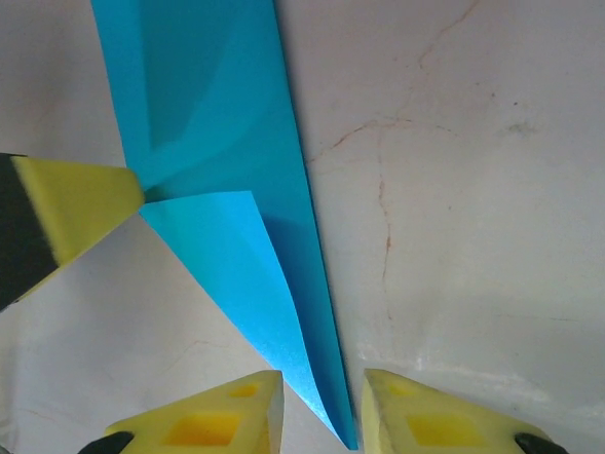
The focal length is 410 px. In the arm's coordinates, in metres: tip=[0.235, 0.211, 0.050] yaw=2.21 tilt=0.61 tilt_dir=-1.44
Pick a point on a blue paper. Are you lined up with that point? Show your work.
Blue paper: at (197, 67)
Spot straight below the gripper: (387, 335)
Error right in the picture ≈ -0.077 m
Error up in the picture ≈ 0.088 m
Picture right, in the arm's axes = (cos(yaw), sin(yaw)) = (cos(2.21), sin(2.21)) = (-0.597, 0.803)
Picture up, in the arm's axes = (-sin(yaw), cos(yaw)) = (-0.803, -0.597)
Move = error right × picture right + error up × picture up = -0.077 × (-0.597, 0.803) + 0.088 × (-0.803, -0.597) = (-0.025, -0.114) m
Goal = tip + move = (0.235, 0.211) + (-0.025, -0.114) = (0.210, 0.097) m
Distance to move = √((-0.025)² + (-0.114)²) = 0.117 m
Lined up (within 0.02 m)? 0.117 ≥ 0.02, so no
